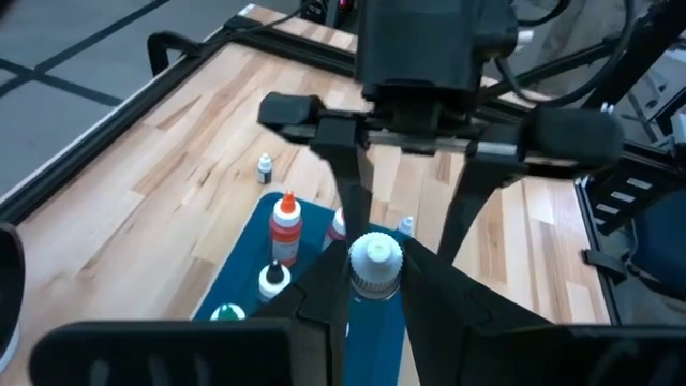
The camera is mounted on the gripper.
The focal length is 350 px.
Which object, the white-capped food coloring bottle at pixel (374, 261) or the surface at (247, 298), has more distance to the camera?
the surface at (247, 298)
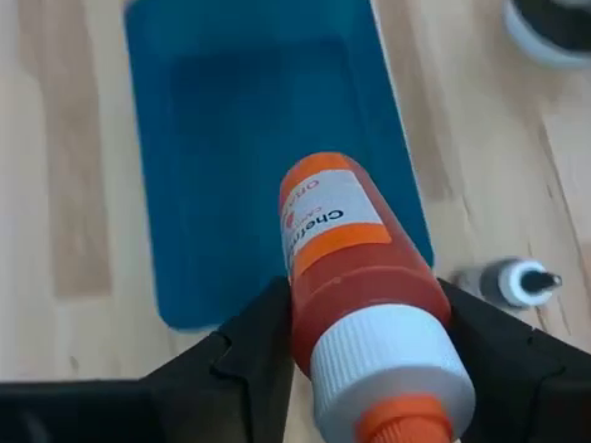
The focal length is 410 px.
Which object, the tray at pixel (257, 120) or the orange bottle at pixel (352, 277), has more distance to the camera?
the tray
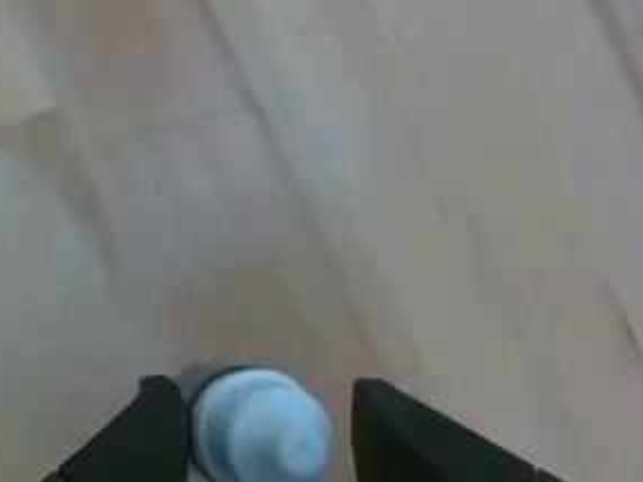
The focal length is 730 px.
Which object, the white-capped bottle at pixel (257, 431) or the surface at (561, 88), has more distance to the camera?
the surface at (561, 88)
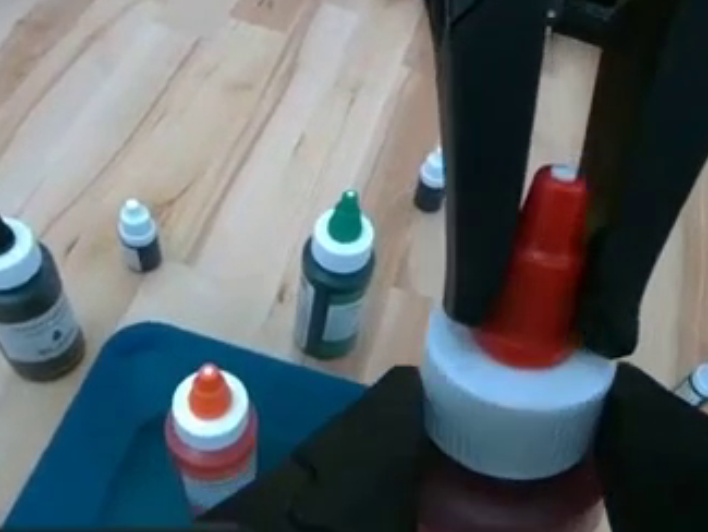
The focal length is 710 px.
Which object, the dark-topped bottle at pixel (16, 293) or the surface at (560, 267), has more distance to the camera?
the dark-topped bottle at pixel (16, 293)
